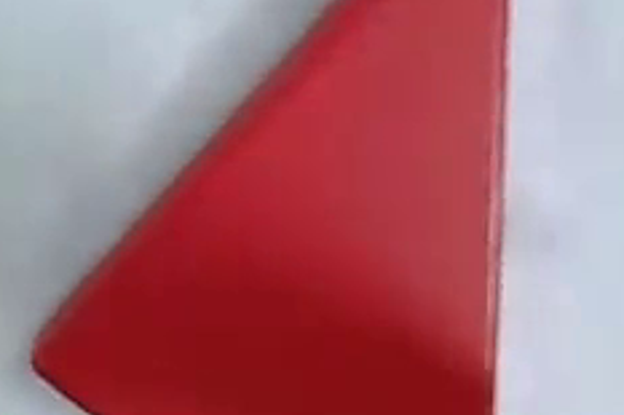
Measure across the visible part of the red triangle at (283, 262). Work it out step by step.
Physical size ≈ 4.1 cm
Edge pixels: (106, 256), (500, 271)
Size in the image = sqrt((500 - 106)^2 + (271 - 256)^2) = 394 px
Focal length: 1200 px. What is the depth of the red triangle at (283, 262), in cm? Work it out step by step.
Depth = focal length * physical size / size in the image = 1200 * 4.1 / 394 = 12.5 cm
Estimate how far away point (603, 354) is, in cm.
13.1
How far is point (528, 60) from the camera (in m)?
0.121
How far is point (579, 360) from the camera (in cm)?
13.2
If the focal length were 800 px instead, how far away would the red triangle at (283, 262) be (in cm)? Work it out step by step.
Depth = focal length * physical size / size in the image = 800 * 4.1 / 394 = 8.3 cm
